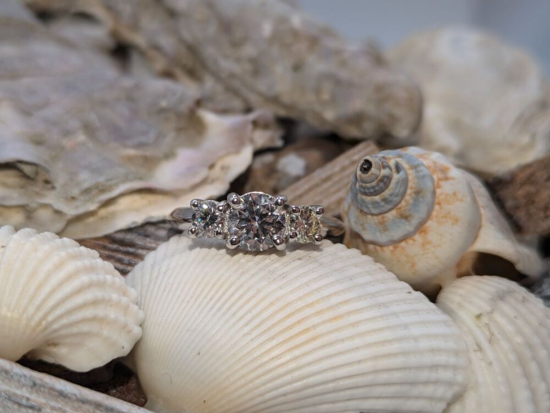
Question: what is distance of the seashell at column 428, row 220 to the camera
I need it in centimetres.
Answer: Looks like 8 cm.

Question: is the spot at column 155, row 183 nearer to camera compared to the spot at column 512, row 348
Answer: Nope.

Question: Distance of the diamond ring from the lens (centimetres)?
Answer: That's 8 cm.

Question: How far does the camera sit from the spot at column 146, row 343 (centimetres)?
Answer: Roughly 7 cm from the viewpoint.

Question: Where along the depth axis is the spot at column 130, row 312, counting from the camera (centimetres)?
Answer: I'd say 7 cm.

